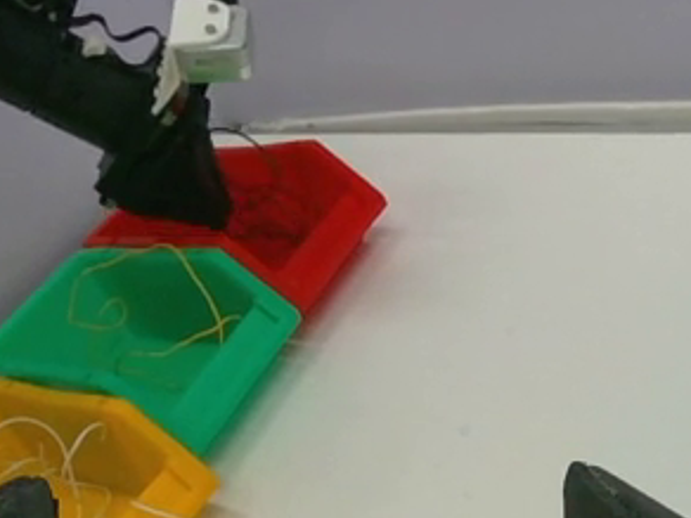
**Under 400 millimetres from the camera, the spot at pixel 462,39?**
No

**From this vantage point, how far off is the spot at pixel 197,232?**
622 millimetres

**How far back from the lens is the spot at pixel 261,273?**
593 millimetres

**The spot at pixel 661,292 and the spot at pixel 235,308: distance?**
254 millimetres

